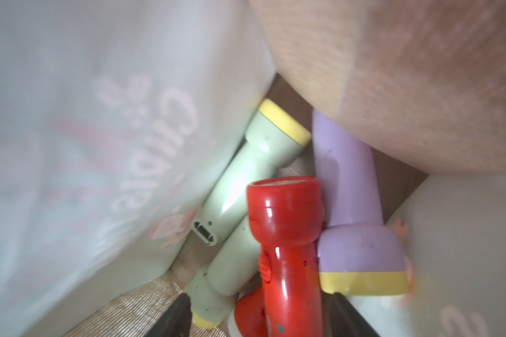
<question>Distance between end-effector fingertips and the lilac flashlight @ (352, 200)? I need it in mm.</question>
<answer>74mm in a straight line.</answer>
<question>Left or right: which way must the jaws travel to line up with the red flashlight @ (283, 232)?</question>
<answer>Easy: right.</answer>
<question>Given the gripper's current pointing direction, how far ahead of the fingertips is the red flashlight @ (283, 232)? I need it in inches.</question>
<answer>Around 1.0in to go.</answer>
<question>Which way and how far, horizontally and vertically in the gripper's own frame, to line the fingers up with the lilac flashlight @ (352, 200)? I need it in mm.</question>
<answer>Shift 53mm right and 25mm up.</answer>
